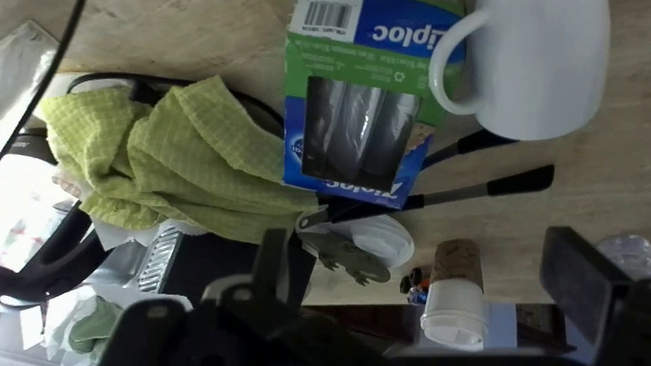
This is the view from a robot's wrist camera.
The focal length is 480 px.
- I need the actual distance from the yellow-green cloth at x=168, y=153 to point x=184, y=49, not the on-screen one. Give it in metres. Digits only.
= 0.114
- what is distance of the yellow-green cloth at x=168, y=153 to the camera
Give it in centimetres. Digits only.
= 51.4
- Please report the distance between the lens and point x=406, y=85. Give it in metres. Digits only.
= 0.351
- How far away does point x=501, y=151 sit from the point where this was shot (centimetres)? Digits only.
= 50.1
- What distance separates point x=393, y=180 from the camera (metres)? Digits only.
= 0.447
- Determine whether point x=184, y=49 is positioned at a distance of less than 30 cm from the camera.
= no
